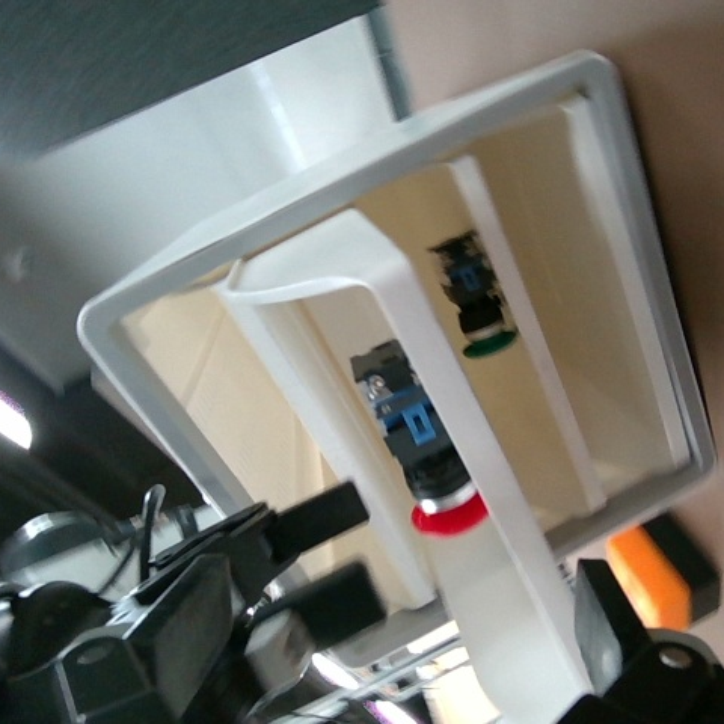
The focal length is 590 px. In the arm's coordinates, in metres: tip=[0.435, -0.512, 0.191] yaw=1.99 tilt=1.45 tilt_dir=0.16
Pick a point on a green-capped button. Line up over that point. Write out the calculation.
Green-capped button: pixel (478, 308)
Spot straight below the gripper: right of the image
Offset right in the image ≈ -0.110 m
Offset up in the image ≈ -0.191 m
Image right, in the arm's axes = (cos(yaw), sin(yaw)) = (cos(1.99), sin(1.99)) = (-0.407, 0.913)
Image up, in the arm's axes = (-sin(yaw), cos(yaw)) = (-0.913, -0.407)
Move = offset right × image right + offset up × image up = -0.110 × (-0.407, 0.913) + (-0.191) × (-0.913, -0.407) = (0.219, -0.023) m
New position = tip + move = (0.435, -0.512) + (0.219, -0.023) = (0.654, -0.535) m
Length of the move = √(0.219² + (-0.023)²) = 0.220 m
Lined up already (within 0.02 m)? 0.220 ≥ 0.02, so no
